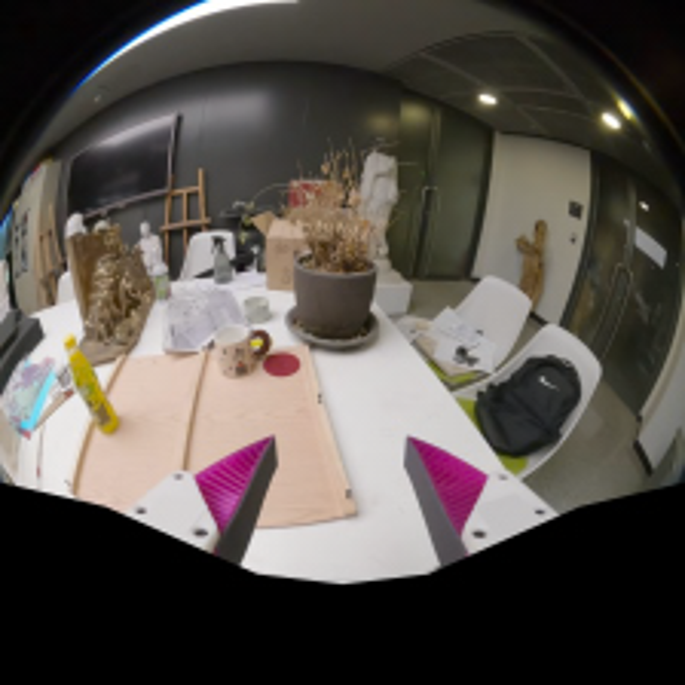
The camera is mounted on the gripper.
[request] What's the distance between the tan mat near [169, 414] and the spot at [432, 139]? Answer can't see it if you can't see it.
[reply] Approximately 373.3 centimetres.
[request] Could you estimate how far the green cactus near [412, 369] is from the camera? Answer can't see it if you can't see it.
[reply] can't see it
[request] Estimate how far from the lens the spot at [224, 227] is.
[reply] Approximately 225.7 centimetres.
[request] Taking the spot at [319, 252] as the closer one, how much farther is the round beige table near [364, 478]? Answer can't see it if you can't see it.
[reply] can't see it
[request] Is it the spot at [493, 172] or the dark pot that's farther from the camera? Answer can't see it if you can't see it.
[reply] The spot at [493, 172].
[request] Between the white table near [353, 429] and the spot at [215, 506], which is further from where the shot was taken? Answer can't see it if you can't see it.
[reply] The white table near [353, 429].
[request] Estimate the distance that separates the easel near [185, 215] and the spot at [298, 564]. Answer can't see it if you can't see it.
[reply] Approximately 272.7 centimetres.
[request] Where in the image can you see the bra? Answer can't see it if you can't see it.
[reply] can't see it
